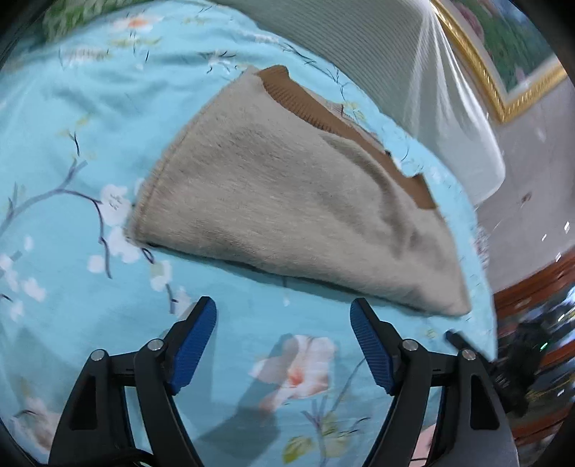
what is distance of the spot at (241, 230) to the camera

~0.129 m

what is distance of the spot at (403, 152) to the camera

~0.443 m

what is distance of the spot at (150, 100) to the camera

~0.145 m

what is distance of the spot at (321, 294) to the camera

~0.165 m

